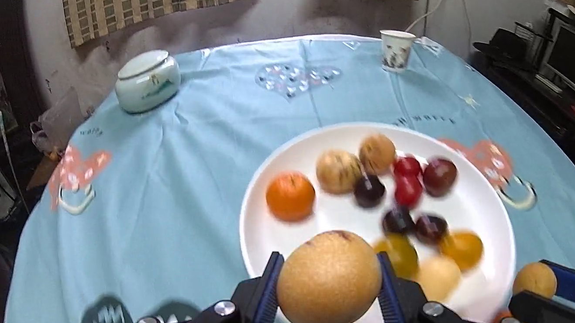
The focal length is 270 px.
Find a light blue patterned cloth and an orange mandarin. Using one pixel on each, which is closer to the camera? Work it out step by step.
Light blue patterned cloth: pixel (153, 174), depth ≈ 29.0 cm
Orange mandarin: pixel (290, 196), depth ≈ 23.1 cm
Compare the depths: 23.1 < 29.0
Answer: orange mandarin
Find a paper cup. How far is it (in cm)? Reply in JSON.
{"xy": [397, 51], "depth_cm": 48.0}
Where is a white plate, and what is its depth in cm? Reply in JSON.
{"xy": [258, 218], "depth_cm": 23.2}
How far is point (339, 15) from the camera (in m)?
0.984
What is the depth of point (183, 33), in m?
0.879
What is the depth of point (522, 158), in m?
0.335
